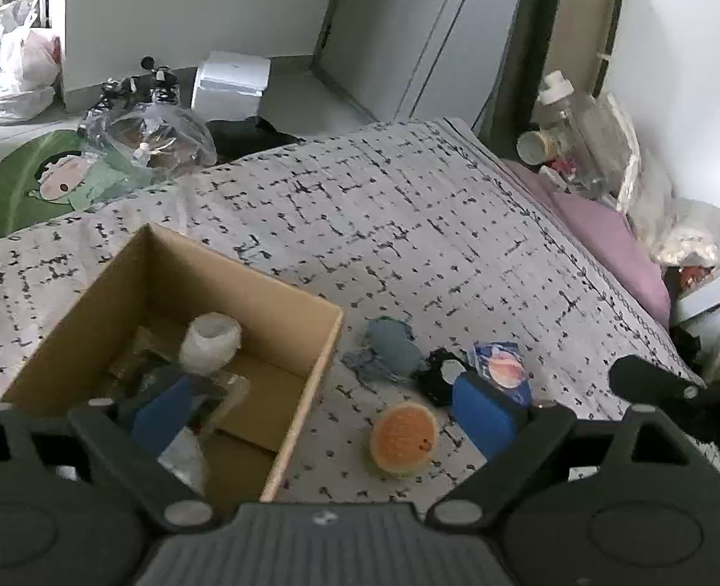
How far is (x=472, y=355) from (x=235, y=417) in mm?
220

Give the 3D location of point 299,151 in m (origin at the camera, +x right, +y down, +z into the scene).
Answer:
(-0.069, -0.164, 0.514)

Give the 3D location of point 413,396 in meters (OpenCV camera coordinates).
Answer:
(0.045, 0.087, 0.379)

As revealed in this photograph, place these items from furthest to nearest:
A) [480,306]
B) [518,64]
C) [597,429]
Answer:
[518,64], [480,306], [597,429]

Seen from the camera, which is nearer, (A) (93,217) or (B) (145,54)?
(A) (93,217)

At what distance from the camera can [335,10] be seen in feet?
4.576

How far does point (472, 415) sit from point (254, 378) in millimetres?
243

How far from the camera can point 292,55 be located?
4.846ft

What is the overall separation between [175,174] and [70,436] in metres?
1.050

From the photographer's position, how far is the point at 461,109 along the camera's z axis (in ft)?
3.992

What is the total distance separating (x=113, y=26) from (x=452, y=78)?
971 mm

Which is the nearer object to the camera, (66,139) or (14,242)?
(14,242)

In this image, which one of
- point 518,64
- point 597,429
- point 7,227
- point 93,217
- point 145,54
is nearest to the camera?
point 597,429

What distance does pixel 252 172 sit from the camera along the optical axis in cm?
46.8

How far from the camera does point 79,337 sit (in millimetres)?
249

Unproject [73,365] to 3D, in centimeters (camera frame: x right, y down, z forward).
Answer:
(-18.0, 4.8, 24.9)

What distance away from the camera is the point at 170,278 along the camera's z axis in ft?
1.036

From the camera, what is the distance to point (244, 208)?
17.30 inches

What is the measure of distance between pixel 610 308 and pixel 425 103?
976 mm

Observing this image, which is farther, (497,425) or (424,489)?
(424,489)

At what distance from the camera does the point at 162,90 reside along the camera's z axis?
108.5 centimetres

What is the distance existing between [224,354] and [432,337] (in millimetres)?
198

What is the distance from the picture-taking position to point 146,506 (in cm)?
5.9
